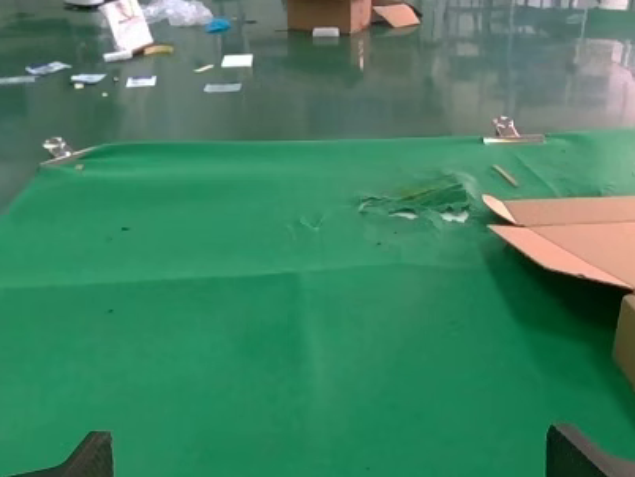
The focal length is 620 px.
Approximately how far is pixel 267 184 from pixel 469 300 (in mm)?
275

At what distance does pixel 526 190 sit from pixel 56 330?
475 mm

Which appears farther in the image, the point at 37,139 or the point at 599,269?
the point at 37,139

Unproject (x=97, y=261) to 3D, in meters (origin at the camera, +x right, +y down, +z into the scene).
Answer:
(-0.193, 0.019, 0.543)

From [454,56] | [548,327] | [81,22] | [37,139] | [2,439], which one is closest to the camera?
[2,439]

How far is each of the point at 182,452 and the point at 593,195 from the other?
499 mm

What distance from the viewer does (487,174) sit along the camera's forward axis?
68.7cm

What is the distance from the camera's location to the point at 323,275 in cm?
51.9

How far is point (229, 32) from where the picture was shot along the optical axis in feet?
13.115

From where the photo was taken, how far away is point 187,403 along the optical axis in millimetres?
401

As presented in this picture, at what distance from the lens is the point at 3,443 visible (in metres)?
0.374

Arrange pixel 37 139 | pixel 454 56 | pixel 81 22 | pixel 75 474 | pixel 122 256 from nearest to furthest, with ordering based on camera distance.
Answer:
pixel 75 474 < pixel 122 256 < pixel 37 139 < pixel 454 56 < pixel 81 22

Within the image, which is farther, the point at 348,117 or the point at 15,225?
the point at 348,117

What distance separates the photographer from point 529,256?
48.7 cm

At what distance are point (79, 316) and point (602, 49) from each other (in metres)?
3.827

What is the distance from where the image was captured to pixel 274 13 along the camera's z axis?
438.6 cm

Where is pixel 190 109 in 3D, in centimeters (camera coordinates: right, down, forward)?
(-61.5, -62.4, 295.2)

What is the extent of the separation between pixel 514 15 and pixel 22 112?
3303 mm

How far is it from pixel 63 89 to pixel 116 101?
0.359 m

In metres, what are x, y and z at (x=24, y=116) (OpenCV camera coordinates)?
(-1.370, -0.572, 2.829)

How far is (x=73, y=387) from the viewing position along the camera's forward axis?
412 mm

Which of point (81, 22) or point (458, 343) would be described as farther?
point (81, 22)

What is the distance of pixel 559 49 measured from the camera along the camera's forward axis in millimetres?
3634
